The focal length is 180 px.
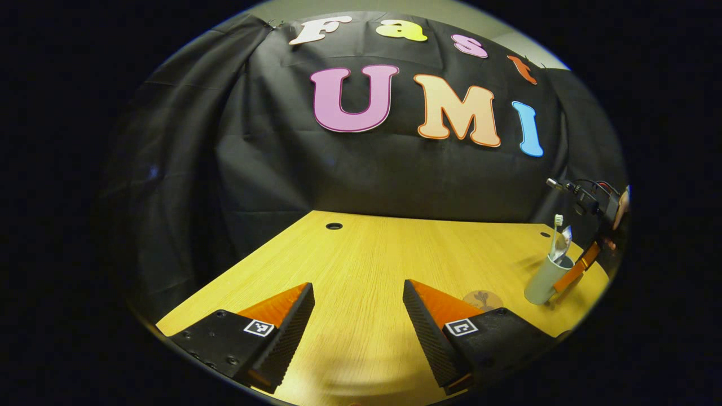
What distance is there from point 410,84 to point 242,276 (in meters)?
0.779

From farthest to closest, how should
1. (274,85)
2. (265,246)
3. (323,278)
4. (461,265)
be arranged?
(274,85) → (265,246) → (461,265) → (323,278)

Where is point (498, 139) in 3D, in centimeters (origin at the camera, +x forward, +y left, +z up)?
(49.5, -53.0, 29.8)

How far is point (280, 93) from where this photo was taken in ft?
1.617

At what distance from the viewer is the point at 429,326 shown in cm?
7.7

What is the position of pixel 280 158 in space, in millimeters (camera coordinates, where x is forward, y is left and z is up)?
(586, 287, 201)

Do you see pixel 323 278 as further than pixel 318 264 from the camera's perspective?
No

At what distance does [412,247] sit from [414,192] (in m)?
0.262

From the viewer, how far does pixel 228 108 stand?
19.42 inches

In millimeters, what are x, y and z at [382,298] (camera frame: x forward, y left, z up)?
(252, -36, -163)

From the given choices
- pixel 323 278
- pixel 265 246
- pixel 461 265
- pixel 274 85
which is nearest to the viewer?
pixel 323 278

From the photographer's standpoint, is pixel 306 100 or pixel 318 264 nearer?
pixel 318 264

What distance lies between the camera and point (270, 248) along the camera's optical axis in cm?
38.9

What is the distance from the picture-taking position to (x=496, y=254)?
373 millimetres

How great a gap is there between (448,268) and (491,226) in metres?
0.400

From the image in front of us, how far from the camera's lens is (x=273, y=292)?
249 mm

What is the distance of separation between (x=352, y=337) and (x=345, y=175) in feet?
1.770

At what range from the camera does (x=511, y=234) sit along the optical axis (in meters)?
0.485

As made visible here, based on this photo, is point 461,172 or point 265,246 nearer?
point 265,246

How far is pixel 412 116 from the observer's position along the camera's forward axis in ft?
1.692

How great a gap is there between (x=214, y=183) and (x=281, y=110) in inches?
17.34

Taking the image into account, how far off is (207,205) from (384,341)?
31.06 inches

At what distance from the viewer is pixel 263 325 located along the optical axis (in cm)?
6.7
